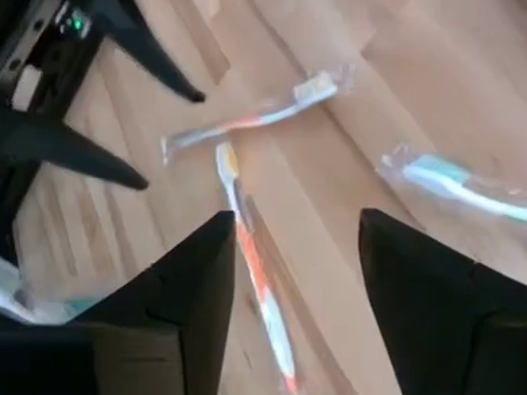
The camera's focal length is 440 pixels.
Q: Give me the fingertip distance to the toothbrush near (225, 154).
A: 24.5 centimeters
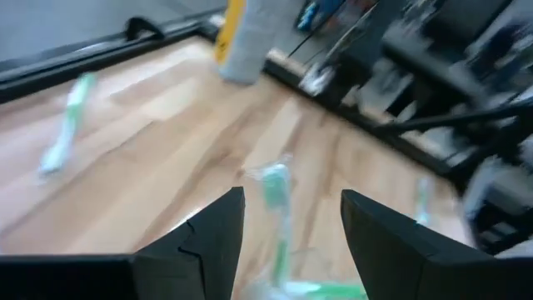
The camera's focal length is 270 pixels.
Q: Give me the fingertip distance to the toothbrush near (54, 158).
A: 29.4 centimeters
